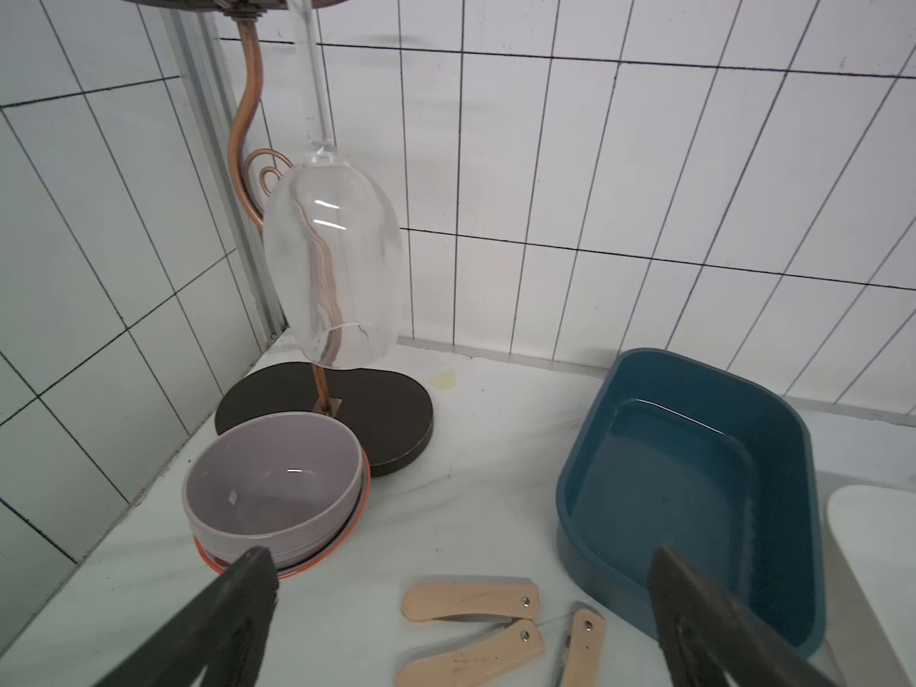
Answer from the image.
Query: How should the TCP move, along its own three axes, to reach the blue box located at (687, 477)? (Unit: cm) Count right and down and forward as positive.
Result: (21.6, 17.4, 20.4)
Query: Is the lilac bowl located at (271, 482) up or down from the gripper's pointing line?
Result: down
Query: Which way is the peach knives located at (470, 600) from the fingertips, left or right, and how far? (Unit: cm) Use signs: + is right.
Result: 1.3
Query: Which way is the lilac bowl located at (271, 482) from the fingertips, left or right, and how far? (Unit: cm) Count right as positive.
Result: -14.3
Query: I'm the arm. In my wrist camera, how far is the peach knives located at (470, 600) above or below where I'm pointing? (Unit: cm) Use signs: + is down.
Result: 18.7
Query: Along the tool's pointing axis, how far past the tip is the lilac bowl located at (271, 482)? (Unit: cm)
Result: 16.2
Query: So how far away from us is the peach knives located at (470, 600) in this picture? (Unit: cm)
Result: 27.4
